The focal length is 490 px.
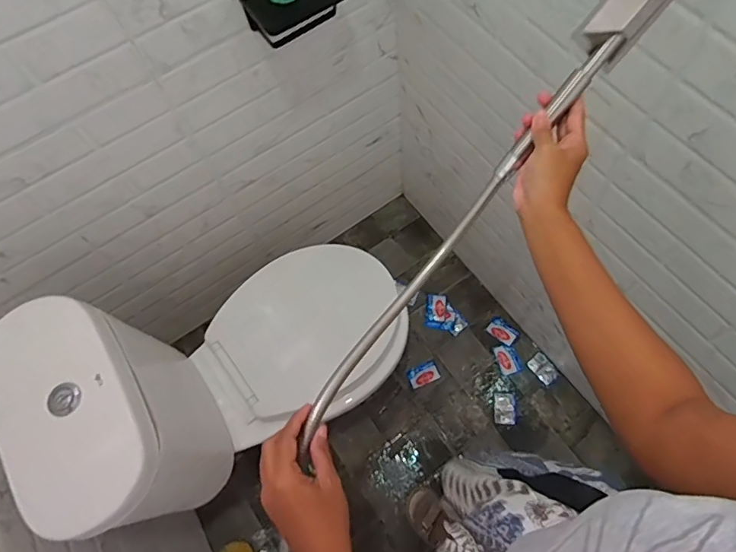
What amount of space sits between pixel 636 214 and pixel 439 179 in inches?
24.98

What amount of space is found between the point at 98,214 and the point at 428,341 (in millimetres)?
907

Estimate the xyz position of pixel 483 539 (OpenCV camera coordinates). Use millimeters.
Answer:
(106, 242, 449)

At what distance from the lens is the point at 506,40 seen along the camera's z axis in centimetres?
80.9

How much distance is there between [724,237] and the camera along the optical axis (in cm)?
66.3

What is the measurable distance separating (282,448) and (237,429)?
66.4cm

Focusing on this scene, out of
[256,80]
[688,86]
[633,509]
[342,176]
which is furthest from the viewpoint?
[342,176]

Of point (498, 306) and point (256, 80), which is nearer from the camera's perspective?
point (256, 80)

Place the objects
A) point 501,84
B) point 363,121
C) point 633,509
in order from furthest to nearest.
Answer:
point 363,121, point 501,84, point 633,509

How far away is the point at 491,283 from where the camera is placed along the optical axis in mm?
1480

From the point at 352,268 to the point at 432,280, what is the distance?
43.6 centimetres

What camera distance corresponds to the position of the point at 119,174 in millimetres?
988

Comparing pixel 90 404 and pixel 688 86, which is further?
pixel 90 404

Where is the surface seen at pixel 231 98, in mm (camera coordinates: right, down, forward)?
(-265, -347, 983)

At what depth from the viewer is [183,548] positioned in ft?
3.943

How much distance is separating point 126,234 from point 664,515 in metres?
1.117

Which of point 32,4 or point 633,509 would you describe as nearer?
point 633,509

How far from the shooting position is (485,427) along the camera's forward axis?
53.97 inches

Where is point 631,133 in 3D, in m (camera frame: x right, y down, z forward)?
(0.381, -0.206, 0.694)

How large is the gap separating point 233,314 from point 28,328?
39.7 cm

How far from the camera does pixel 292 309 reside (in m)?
1.144

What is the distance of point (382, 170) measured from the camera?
1.523m

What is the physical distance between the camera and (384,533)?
4.185ft
